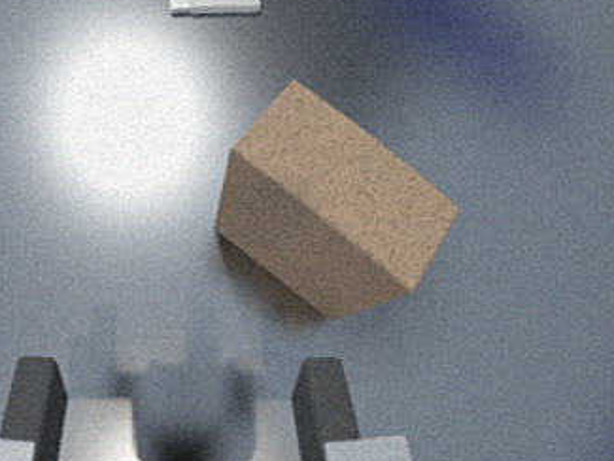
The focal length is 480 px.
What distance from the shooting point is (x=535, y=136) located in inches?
11.97

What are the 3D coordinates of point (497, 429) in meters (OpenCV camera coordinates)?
(0.111, 0.105, 0.240)

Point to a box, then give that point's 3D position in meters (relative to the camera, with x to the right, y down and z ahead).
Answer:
(329,206), at (0.007, -0.007, 0.151)

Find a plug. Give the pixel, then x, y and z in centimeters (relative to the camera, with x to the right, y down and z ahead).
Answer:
[216, 2], at (-4.8, -13.7, 26.3)

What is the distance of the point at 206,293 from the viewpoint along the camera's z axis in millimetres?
221

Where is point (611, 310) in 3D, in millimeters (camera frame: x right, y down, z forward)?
(211, 48, 284)

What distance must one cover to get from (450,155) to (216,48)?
0.149 meters

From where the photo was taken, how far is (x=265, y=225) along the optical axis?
18.5cm

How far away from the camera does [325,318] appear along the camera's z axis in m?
0.232

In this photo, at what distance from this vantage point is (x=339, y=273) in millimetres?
177

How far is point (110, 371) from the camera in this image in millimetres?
199

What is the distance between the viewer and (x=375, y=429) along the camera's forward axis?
223 millimetres

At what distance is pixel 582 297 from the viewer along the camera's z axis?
27.9 cm
